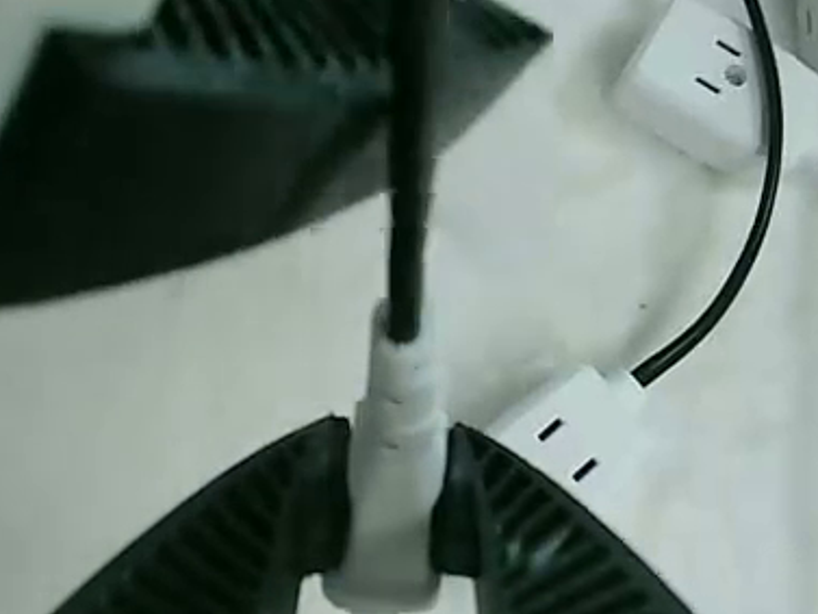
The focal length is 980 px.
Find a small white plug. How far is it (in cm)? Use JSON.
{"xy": [398, 456], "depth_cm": 11.8}
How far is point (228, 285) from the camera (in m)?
0.244
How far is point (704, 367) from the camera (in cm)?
24.9
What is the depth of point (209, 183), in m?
0.073
